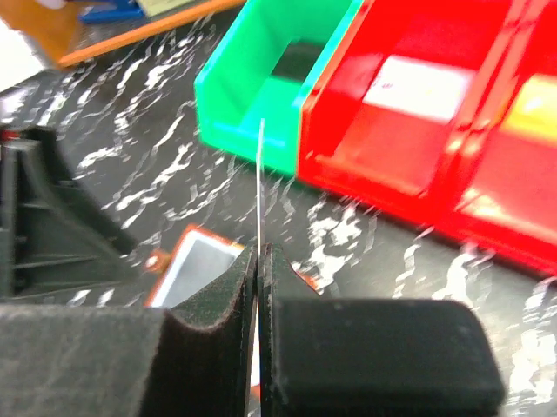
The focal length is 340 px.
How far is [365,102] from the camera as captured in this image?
13.46 inches

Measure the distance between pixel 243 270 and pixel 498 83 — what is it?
0.717 feet

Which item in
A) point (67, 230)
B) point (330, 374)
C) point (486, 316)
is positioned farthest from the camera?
point (486, 316)

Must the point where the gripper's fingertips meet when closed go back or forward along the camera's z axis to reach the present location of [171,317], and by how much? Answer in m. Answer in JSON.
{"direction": "back", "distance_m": 0.117}

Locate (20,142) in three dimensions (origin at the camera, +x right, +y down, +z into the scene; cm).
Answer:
(-15.0, -4.0, 19.6)

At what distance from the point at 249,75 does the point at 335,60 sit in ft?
0.405

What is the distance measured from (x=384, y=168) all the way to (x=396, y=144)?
26 mm

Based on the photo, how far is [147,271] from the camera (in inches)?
14.30

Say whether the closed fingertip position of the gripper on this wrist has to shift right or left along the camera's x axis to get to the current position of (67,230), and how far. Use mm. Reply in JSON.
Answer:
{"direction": "left", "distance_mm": 131}

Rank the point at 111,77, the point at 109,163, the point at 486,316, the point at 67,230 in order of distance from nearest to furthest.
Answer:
the point at 67,230 → the point at 486,316 → the point at 109,163 → the point at 111,77

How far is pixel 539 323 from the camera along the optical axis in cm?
23.6

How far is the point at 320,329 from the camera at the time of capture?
3.2 cm

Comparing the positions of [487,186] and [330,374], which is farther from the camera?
[487,186]

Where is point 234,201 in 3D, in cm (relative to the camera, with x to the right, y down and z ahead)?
(-4.6, -1.1, 35.8)

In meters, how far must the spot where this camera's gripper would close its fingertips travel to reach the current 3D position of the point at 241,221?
0.199

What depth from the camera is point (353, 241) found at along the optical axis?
300 mm

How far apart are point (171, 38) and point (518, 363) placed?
1.799 feet

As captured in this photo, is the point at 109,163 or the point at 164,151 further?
the point at 109,163

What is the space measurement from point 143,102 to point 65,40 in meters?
0.219

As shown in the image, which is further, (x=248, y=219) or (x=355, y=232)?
(x=248, y=219)

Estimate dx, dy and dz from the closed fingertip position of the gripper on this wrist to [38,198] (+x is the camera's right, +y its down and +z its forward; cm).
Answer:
(-14.0, -2.5, 5.9)

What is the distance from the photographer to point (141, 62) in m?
0.499

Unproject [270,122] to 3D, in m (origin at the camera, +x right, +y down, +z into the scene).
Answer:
(-0.010, -0.097, 0.374)

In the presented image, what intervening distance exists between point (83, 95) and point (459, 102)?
516 millimetres

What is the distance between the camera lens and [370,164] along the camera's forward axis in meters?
0.318

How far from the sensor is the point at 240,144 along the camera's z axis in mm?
334

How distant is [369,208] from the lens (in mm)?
306
